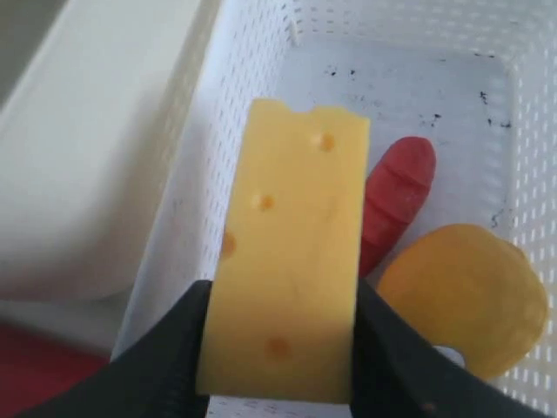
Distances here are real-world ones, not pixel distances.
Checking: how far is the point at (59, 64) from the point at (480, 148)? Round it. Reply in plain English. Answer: I'd say 19 cm.
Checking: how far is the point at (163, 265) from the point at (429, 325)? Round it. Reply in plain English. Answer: I'd say 9 cm.
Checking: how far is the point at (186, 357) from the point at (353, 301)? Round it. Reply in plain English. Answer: I'd say 4 cm.
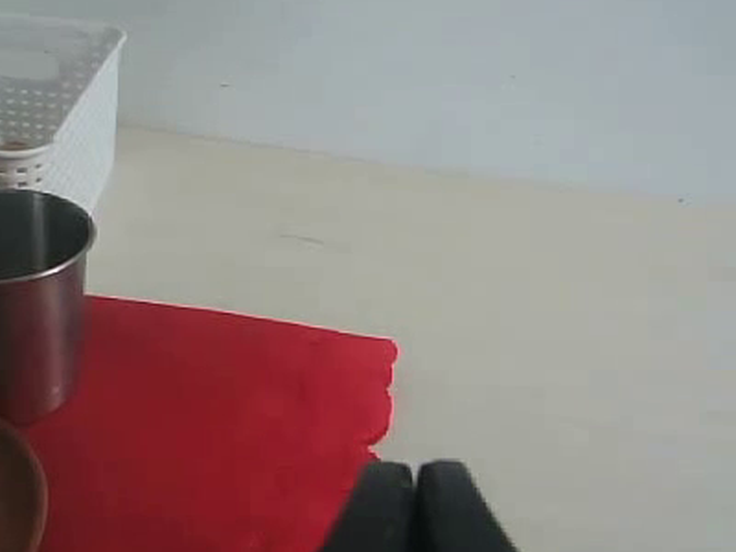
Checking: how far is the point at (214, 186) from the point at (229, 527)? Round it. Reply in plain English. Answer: I'd say 32 cm.
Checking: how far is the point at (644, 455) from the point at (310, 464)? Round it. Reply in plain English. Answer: I'd say 17 cm.
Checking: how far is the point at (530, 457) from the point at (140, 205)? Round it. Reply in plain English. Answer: I'd say 31 cm.
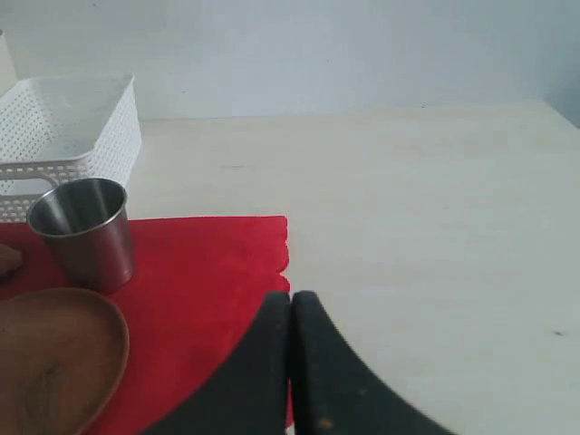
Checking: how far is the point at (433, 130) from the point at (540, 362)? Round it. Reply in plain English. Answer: I'd say 35 cm.
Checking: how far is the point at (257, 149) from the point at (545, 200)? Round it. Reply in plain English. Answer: I'd say 34 cm.
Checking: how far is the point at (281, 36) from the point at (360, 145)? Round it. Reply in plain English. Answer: I'd say 18 cm.
